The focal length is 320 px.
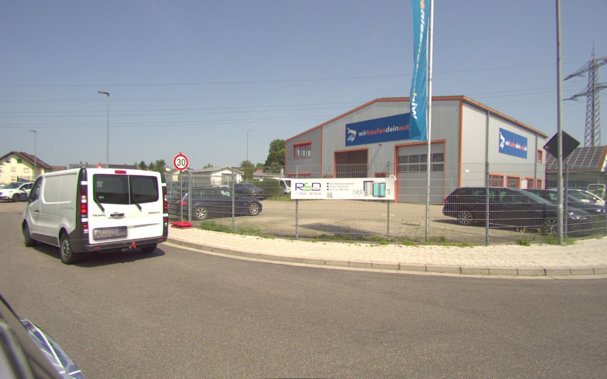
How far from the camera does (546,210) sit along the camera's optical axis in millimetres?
8361

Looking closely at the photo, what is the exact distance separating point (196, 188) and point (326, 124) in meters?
22.2

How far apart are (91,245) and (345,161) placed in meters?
30.8

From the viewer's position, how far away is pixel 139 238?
6.31m

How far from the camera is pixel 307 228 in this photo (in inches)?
446

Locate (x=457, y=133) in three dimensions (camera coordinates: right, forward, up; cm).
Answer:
(1108, 2194, 375)

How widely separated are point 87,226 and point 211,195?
17.4 feet

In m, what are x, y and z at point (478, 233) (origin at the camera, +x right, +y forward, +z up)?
(5.63, 9.88, -1.38)

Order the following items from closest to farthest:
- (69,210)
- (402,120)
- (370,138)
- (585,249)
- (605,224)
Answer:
(69,210), (585,249), (605,224), (402,120), (370,138)

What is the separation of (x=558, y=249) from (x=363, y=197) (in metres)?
4.61

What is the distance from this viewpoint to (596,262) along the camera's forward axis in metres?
6.31

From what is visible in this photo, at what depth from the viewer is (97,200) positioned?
5832 millimetres

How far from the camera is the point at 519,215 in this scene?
811 centimetres

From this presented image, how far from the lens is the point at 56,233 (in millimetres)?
6714

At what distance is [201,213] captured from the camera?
13.7 metres

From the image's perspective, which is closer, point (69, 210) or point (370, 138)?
point (69, 210)

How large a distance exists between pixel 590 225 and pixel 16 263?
565 inches

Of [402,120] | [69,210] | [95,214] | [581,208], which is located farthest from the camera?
[402,120]

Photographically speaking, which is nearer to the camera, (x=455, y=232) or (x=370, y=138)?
(x=455, y=232)

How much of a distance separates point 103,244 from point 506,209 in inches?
362

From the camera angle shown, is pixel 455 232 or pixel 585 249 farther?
pixel 455 232

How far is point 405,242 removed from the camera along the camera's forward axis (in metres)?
8.23

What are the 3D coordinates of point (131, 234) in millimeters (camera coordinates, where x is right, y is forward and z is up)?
(-3344, 6295, -903)
